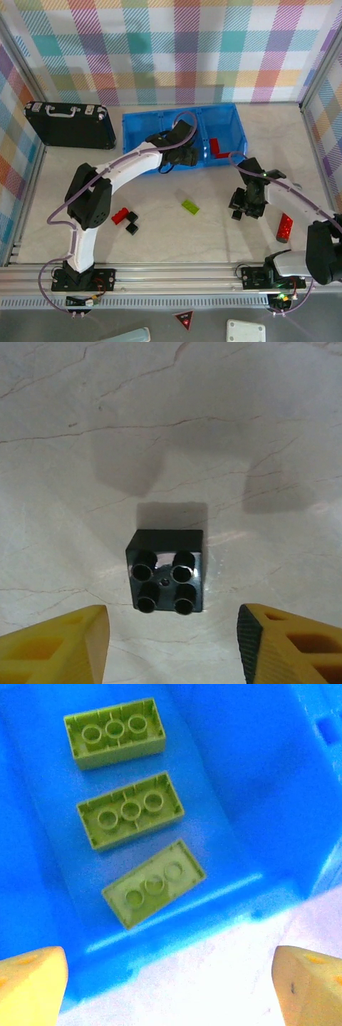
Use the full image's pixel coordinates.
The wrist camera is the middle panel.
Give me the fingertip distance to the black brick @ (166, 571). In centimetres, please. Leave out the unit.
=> 2.7
